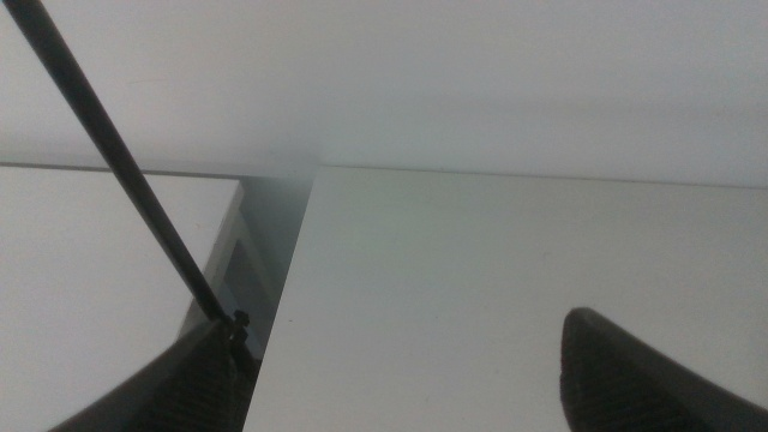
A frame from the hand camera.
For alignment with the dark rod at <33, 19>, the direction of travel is left.
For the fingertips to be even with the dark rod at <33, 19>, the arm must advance 0.228 m.
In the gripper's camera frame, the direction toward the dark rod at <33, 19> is up.
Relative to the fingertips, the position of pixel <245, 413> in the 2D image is lower.
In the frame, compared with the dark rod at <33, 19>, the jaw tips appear lower.
